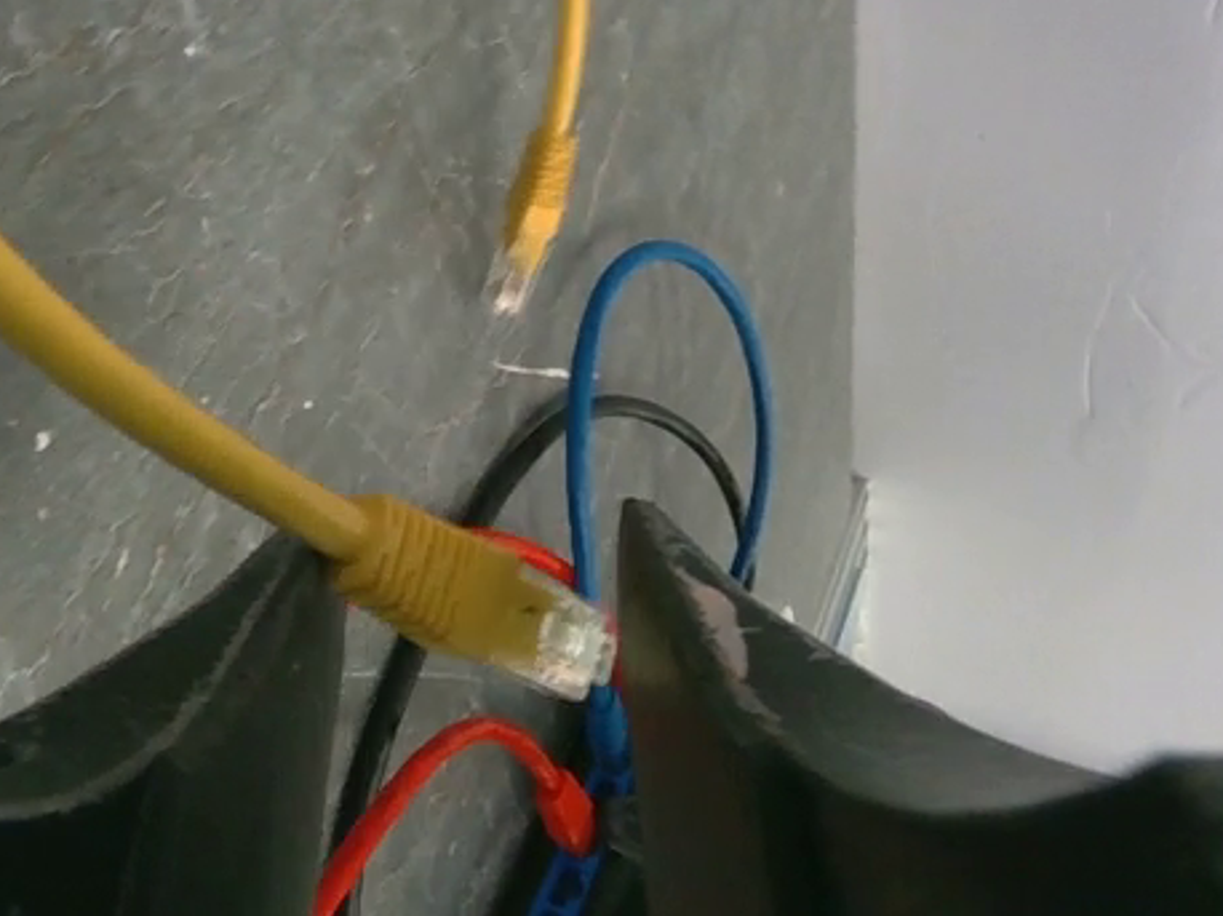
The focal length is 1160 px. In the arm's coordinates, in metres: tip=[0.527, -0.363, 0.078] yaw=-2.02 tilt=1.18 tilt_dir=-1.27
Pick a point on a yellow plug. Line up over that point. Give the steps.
Yellow plug: pixel (428, 578)
Going straight down, the gripper lands at: (128, 452)
Gap right in the picture ~ -0.021 m, after correcting for the viewing angle (in raw pixels, the point is right of the landing spot)
Gap up in the picture ~ 0.000 m
Picture right, in the arm's axes = (cos(yaw), sin(yaw)) = (cos(-2.02), sin(-2.02)) = (-0.434, -0.901)
Picture up, in the arm's axes = (-sin(yaw), cos(yaw)) = (0.901, -0.434)
Move = gap right * picture right + gap up * picture up = -0.021 * (-0.434, -0.901) + 0.000 * (0.901, -0.434) = (0.009, 0.019) m
New position = tip + move = (0.527, -0.363) + (0.009, 0.019) = (0.536, -0.344) m
Length of the move = sqrt(0.009**2 + 0.019**2) = 0.021 m
Lined up to begin with (within 0.02 m)? 0.021 >= 0.02, so no
